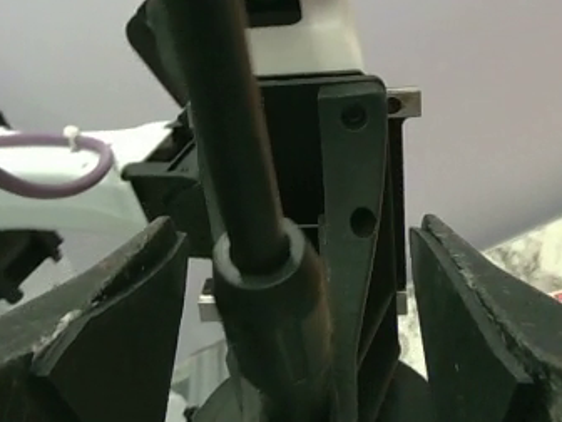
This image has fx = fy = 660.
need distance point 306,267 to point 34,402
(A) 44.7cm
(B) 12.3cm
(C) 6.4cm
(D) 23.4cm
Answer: (C)
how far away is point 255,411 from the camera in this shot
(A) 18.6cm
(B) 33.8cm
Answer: (A)
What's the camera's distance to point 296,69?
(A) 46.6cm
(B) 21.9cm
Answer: (B)
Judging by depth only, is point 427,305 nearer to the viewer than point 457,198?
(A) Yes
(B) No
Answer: (A)
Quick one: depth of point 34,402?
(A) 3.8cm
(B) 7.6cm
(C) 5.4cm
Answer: (B)
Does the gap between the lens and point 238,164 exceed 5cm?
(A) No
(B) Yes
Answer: (B)
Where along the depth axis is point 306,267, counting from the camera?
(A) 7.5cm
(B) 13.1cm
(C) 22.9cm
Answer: (B)
